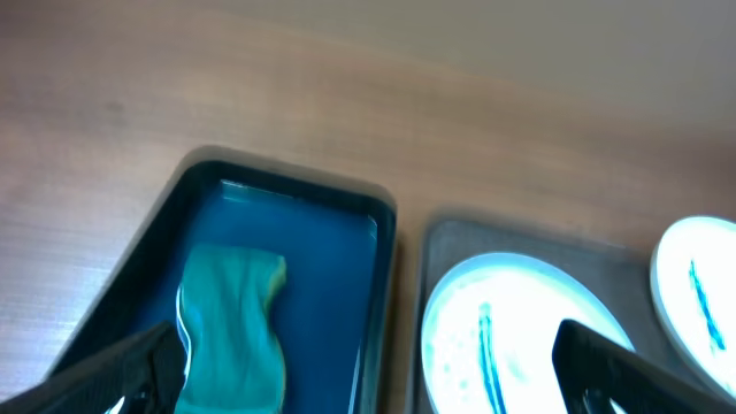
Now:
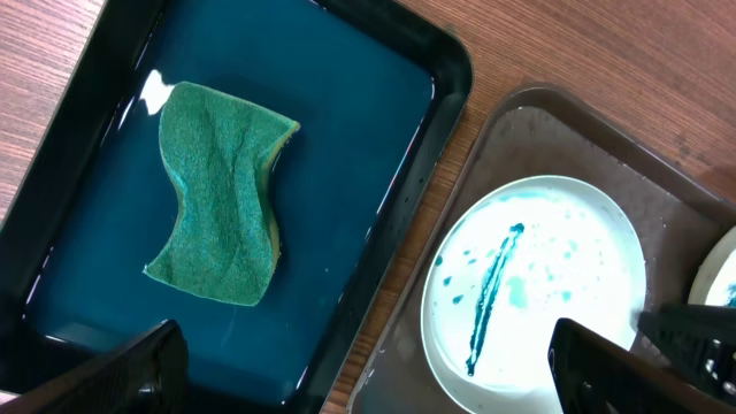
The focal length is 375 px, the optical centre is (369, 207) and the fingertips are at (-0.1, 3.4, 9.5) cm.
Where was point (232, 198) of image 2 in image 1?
[241, 319]
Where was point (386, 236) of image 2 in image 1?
[374, 338]
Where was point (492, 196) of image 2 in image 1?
[448, 280]
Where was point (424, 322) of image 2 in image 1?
[442, 413]
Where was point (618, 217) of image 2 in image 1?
[555, 274]
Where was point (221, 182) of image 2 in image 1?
[231, 308]
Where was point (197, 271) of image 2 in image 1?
[216, 386]
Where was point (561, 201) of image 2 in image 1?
[507, 275]
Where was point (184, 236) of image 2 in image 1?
[202, 361]
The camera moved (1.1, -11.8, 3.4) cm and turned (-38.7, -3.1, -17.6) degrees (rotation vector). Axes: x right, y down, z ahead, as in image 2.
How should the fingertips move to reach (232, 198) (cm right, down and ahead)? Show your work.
Match in image 1: (241, 319)
Lens distortion: small
With the camera's turn undone = (241, 319) rotated by (38.7, 3.1, 17.6) degrees = (268, 14)
Shift in y = 14 - 198 = -184 px
Pixels from centre = 14 - 207 = -193 px
Depth = (focal length · move down - pixels from centre · move ahead) / shift = (375 · (-11.8) - (-193) · 3.4) / (-184) = (-4425 - (-656.2)) / (-184) = -3768.8 / (-184) = 20.5 cm
Right of the camera = (x - centre x) · depth / focal length = (232 - 369) · 20.5 / 375 = -7.5 cm
Down from the camera = (y - centre y) · depth / focal length = (198 - 207) · 20.5 / 375 = -0.5 cm
Offset = (right, down, depth) - fingertips = (-7.5, -0.5, 20.5) - (-0.1, 3.4, 9.5) = (-7.4, -3.9, 11.0) cm
Between the fingers? no
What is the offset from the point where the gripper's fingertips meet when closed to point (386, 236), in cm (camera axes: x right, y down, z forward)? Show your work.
Match in image 1: (374, 338)
Lens distortion: small
With the camera's turn undone = (374, 338) rotated by (38.7, 3.1, 17.6) degrees = (395, 77)
Shift in y = 77 - 236 = -159 px
Pixels from centre = 77 - 207 = -130 px
Depth = (focal length · move down - pixels from centre · move ahead) / shift = (375 · (-11.8) - (-130) · 3.4) / (-159) = (-4425 - (-442)) / (-159) = -3983 / (-159) = 25.1 cm
Right of the camera = (x - centre x) · depth / focal length = (386 - 369) · 25.1 / 375 = 1.1 cm
Down from the camera = (y - centre y) · depth / focal length = (236 - 207) · 25.1 / 375 = 1.9 cm
Offset = (right, down, depth) - fingertips = (1.1, 1.9, 25.1) - (-0.1, 3.4, 9.5) = (1.2, -1.5, 15.6) cm
Between the fingers? no
